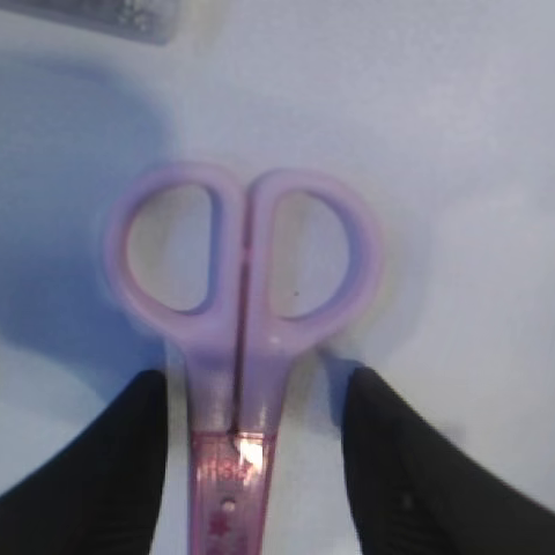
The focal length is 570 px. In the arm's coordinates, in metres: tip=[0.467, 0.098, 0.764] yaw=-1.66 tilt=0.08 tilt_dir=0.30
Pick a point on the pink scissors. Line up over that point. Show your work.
Pink scissors: at (239, 347)
Going straight down, the gripper lands at: (255, 408)
Gap right in the picture ≈ -0.003 m
Gap up in the picture ≈ 0.015 m
Picture right, in the arm's axes = (cos(yaw), sin(yaw)) = (cos(-1.66), sin(-1.66)) = (-0.089, -0.996)
Picture up, in the arm's axes = (-sin(yaw), cos(yaw)) = (0.996, -0.089)
Move = gap right × picture right + gap up × picture up = -0.003 × (-0.089, -0.996) + 0.015 × (0.996, -0.089) = (0.015, 0.002) m
New position = tip + move = (0.467, 0.098) + (0.015, 0.002) = (0.482, 0.100) m
Distance to move = √(0.015² + 0.002²) = 0.015 m
Already lined up (within 0.02 m)? 0.015 < 0.02, so yes
